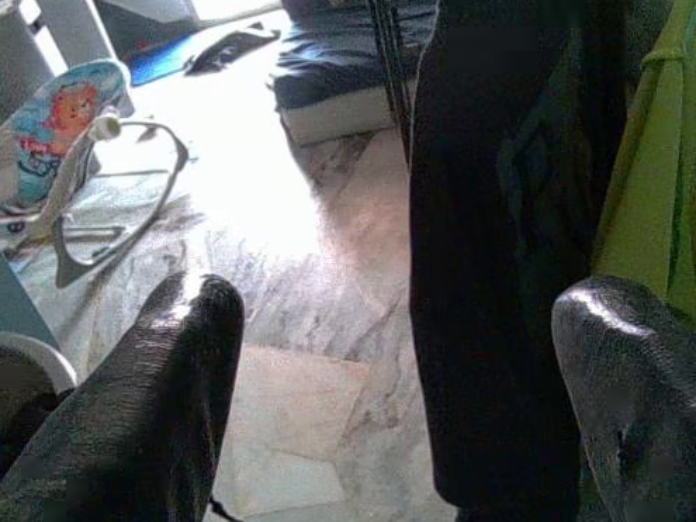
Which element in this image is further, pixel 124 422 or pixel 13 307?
pixel 13 307

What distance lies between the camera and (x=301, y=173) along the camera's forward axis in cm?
153.8

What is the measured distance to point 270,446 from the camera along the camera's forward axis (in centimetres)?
94.3

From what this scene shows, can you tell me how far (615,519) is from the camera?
7.7 centimetres

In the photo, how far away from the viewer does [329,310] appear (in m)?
1.142

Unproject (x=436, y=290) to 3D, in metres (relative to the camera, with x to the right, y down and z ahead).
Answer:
(0.056, 0.019, 0.356)

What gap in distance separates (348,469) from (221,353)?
2.811 ft

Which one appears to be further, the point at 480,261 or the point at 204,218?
the point at 204,218

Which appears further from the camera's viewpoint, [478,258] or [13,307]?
[13,307]

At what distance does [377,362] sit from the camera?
1.019 meters

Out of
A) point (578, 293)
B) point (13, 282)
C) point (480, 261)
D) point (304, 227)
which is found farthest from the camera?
point (304, 227)

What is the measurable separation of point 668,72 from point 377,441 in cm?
73.0

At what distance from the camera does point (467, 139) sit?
1.095ft

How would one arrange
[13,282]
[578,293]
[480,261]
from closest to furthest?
[578,293], [480,261], [13,282]

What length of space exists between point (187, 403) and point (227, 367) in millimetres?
18

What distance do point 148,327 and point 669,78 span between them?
12.71 inches

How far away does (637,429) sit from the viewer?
0.231 feet

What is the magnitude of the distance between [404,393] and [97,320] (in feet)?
2.406

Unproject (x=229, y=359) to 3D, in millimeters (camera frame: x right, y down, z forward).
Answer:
(-19, 16, 91)

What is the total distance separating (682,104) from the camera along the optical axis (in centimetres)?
30.9

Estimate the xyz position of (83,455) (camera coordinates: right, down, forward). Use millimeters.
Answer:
(-27, 20, 59)

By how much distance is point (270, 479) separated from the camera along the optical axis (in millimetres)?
901

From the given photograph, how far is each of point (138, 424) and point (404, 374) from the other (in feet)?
3.120
